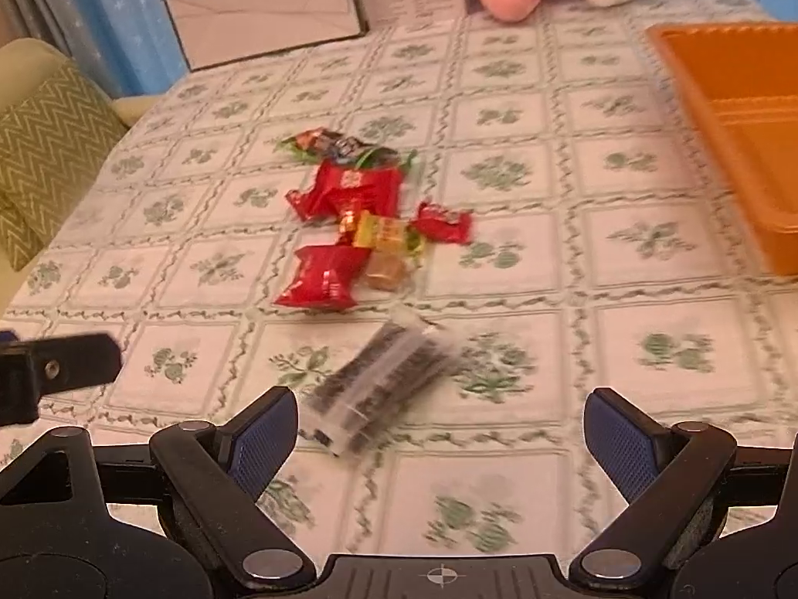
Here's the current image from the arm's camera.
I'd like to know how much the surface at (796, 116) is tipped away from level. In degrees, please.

1

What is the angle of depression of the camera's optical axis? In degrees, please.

44

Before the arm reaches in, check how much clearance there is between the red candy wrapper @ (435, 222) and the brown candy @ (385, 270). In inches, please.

1.0

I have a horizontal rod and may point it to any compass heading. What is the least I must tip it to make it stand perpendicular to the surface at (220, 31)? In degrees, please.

4

